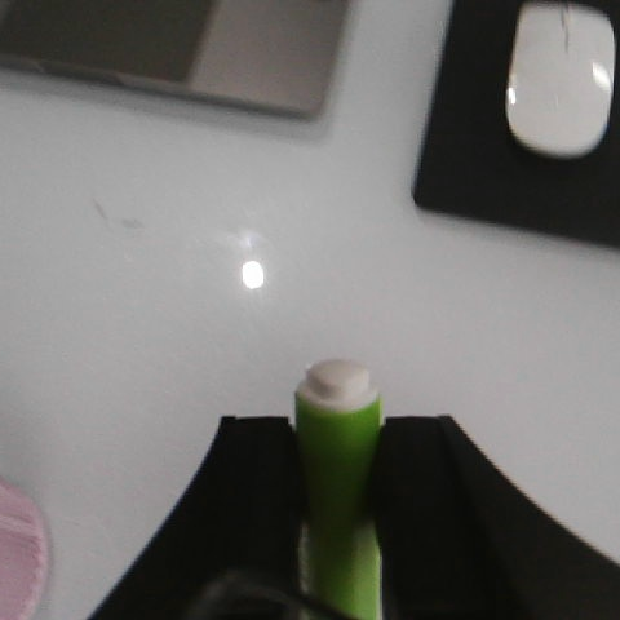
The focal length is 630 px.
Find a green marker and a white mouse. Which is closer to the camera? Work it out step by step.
Green marker: at (337, 399), depth ≈ 10.4 cm
White mouse: at (561, 74), depth ≈ 36.2 cm
Comparison: 10.4 < 36.2
Closer to the camera: green marker
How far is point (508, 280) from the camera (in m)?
0.336
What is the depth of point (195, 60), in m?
0.388
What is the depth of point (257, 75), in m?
0.383
